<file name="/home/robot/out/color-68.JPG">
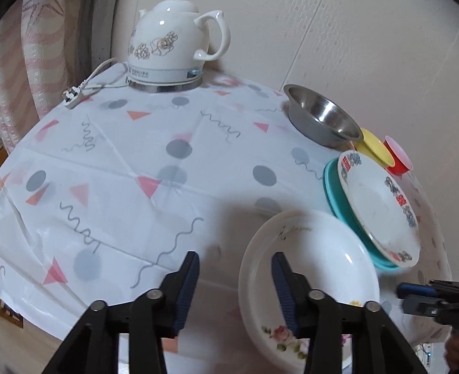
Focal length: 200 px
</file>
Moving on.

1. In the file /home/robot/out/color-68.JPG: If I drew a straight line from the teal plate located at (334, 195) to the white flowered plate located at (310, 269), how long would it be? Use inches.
about 4.0 inches
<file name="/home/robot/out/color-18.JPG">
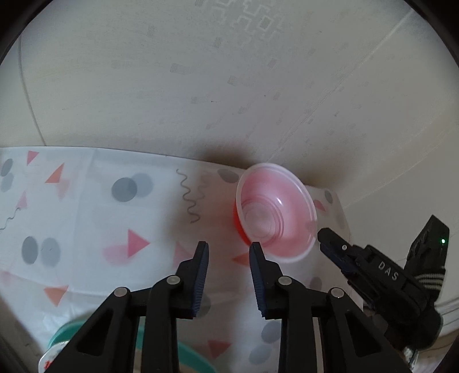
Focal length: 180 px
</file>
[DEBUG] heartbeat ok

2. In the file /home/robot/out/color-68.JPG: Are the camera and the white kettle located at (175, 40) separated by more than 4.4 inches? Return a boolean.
true
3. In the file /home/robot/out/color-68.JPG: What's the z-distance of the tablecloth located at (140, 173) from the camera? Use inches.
about 7.3 inches
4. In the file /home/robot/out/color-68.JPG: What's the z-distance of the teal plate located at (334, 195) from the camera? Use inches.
about 8.6 inches
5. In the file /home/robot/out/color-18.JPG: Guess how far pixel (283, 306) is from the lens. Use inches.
about 2.6 inches
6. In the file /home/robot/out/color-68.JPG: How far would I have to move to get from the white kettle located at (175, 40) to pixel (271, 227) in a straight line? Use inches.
about 11.8 inches
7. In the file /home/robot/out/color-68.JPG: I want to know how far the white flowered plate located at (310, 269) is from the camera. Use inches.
about 6.5 inches
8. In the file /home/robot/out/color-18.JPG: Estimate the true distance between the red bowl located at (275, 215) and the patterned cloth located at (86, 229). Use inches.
about 9.5 inches
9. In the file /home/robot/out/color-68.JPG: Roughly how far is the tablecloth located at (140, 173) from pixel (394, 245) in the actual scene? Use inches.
about 13.5 inches
